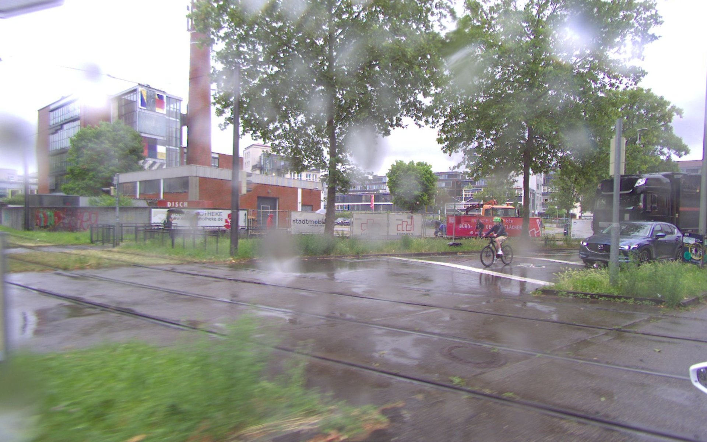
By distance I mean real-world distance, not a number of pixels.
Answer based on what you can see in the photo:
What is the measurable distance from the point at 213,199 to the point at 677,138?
38.9 meters

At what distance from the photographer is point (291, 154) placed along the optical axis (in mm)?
21877

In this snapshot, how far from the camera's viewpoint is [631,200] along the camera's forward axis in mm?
19092

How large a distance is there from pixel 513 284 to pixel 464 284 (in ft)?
4.20

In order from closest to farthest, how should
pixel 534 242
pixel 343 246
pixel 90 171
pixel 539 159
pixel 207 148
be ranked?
1. pixel 343 246
2. pixel 534 242
3. pixel 539 159
4. pixel 90 171
5. pixel 207 148

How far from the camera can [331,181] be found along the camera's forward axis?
16.5m

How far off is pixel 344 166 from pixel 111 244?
11.6 metres

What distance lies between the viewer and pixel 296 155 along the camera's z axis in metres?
22.4

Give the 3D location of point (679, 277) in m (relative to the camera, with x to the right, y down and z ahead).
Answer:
(7.11, 1.13, 7.97)

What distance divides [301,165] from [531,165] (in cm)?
1402

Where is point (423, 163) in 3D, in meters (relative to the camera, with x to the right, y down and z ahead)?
(9.16, -7.86, 49.58)

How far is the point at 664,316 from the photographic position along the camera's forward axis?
686 cm

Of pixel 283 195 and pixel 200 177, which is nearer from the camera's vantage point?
pixel 200 177

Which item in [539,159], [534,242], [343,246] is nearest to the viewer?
[343,246]

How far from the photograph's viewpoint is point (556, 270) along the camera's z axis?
8.23 m

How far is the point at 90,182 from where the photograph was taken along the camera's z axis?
42.1 meters

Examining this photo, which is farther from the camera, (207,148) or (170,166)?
(207,148)

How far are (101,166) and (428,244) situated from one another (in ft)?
134

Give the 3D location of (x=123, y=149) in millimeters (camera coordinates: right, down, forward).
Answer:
(-27726, -8491, 43301)

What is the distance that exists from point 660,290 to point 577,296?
4.50 feet

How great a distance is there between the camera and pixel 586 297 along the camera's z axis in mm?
7618

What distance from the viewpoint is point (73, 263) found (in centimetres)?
1037

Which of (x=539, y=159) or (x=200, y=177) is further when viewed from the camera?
(x=200, y=177)
